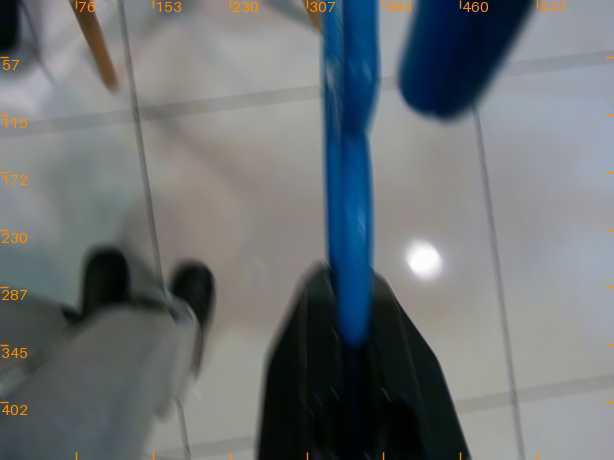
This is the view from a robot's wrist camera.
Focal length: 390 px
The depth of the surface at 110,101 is 63 cm.
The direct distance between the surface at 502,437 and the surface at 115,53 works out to 93 cm.
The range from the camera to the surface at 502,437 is 67 cm.
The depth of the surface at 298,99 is 64 cm.
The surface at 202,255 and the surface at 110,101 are 29 cm apart.
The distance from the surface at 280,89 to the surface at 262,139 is 9 cm.
